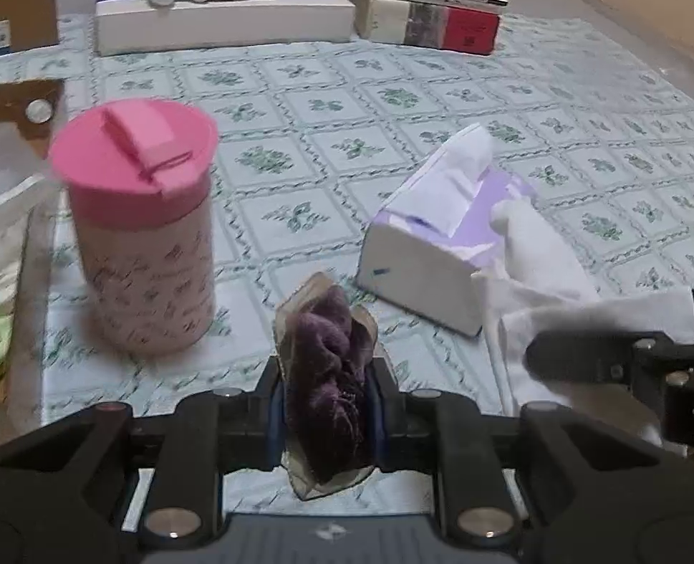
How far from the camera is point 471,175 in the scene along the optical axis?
15.14 inches

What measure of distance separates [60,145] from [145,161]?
0.060 m

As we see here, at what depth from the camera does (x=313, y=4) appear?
652 mm

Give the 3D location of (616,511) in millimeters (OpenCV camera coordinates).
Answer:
(33, 29, 56)

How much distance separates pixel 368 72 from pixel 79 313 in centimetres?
48.0

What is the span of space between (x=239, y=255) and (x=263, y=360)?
0.313ft

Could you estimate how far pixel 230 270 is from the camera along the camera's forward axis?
38.2 centimetres

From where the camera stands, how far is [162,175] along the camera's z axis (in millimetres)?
232

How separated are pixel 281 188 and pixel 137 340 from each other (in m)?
0.204

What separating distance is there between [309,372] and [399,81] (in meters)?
0.585

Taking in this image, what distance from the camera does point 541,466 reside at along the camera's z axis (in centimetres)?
7.7

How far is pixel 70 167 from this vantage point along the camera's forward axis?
0.767ft

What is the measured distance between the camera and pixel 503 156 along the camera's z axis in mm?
565

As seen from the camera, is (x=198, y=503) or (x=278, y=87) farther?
(x=278, y=87)

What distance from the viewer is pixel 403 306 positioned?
14.96 inches

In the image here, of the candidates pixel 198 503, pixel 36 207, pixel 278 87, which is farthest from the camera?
pixel 278 87

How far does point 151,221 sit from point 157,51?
18.26 inches

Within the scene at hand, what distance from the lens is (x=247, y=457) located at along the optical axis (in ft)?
0.334

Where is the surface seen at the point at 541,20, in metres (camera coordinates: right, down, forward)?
(0.445, -0.580, 1.045)

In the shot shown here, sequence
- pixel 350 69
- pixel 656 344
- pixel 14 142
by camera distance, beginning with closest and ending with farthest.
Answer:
pixel 656 344
pixel 14 142
pixel 350 69

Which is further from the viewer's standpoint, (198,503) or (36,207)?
(36,207)

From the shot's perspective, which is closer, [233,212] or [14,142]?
[14,142]

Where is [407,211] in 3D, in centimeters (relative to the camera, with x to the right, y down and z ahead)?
(4.0, -4.7, 35.2)
